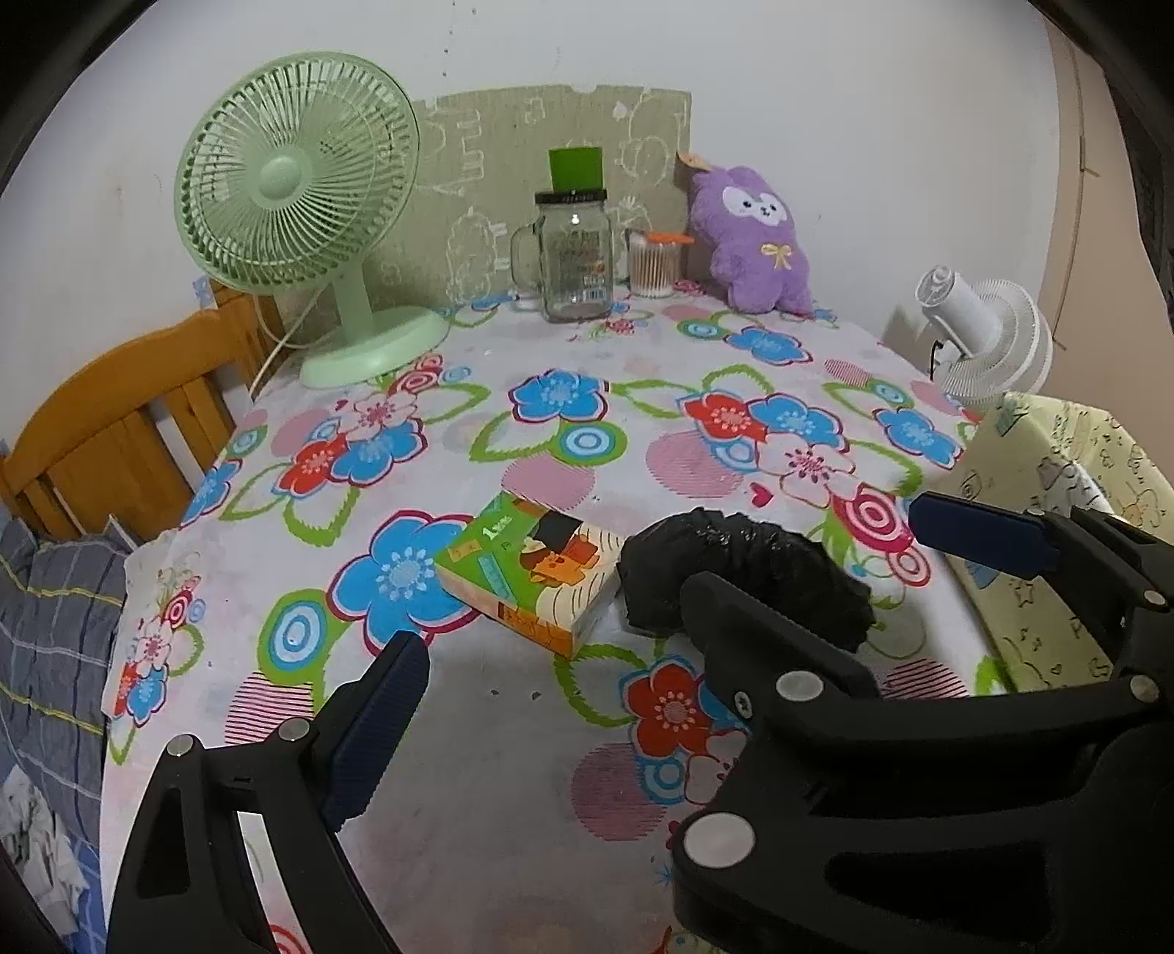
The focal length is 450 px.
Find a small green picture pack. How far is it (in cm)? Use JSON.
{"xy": [536, 580], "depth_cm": 17.6}
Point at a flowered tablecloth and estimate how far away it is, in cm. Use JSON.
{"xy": [558, 455], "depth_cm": 27.6}
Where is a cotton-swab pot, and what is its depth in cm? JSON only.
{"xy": [652, 264], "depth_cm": 47.6}
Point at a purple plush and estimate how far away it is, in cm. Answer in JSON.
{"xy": [756, 242], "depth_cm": 43.0}
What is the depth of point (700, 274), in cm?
54.6
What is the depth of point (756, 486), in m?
0.250
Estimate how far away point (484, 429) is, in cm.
30.3
